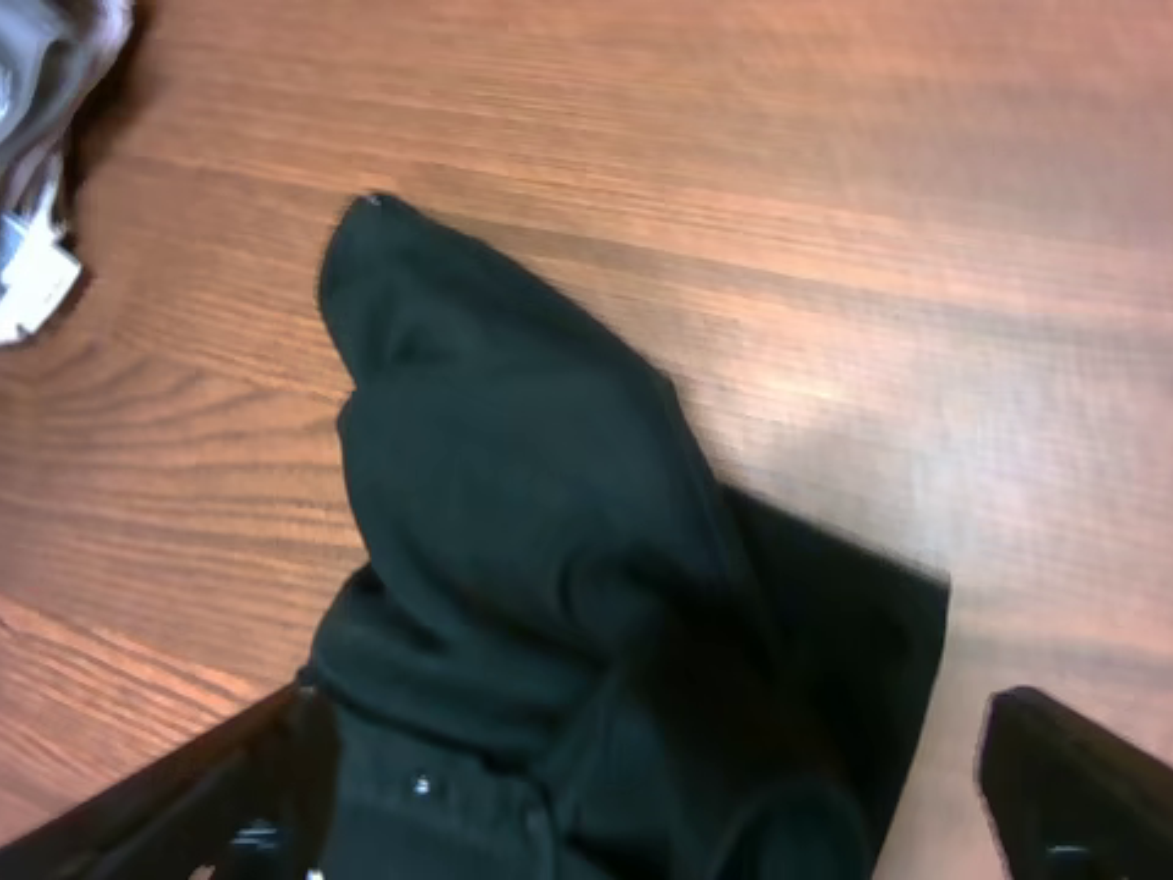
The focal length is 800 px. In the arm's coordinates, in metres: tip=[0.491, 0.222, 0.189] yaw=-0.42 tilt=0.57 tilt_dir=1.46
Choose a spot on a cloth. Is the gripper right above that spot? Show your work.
Cloth: at (624, 671)
Where the gripper would land: (756, 601)
Offset right in the image ≈ -0.038 m
Offset up in the image ≈ -0.019 m
Image right, in the arm's axes = (cos(yaw), sin(yaw)) = (cos(-0.42), sin(-0.42)) = (0.913, -0.408)
Image up, in the arm's axes = (-sin(yaw), cos(yaw)) = (0.408, 0.913)
Move = offset right · image right + offset up · image up = -0.038 · (0.913, -0.408) + (-0.019) · (0.408, 0.913) = (-0.042, -0.002) m
Goal = tip + move = (0.491, 0.222) + (-0.042, -0.002) = (0.449, 0.220) m
Length of the move = √((-0.042)² + (-0.002)²) = 0.042 m
Lined up (within 0.02 m)? 0.042 ≥ 0.02, so no
